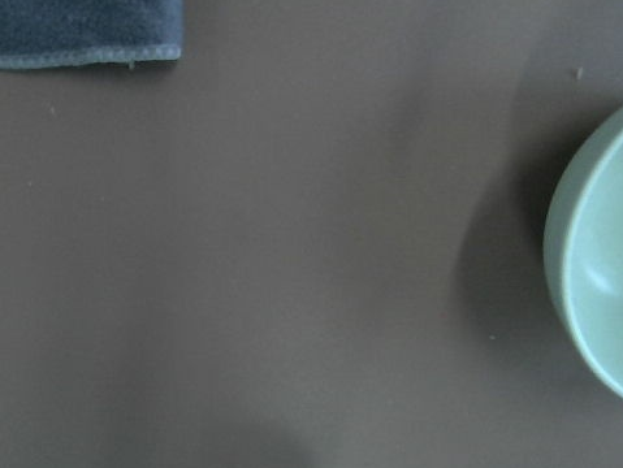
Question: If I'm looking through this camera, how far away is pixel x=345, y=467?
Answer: Looks like 29.4 cm.

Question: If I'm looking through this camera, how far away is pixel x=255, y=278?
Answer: Looks like 26.6 cm.

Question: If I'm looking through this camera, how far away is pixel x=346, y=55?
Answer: Looks like 24.6 cm.

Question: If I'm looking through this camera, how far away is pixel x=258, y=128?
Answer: Looks like 25.0 cm.

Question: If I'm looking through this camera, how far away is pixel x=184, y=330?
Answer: Looks like 27.0 cm.

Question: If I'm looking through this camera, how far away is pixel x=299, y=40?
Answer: Looks like 24.3 cm.

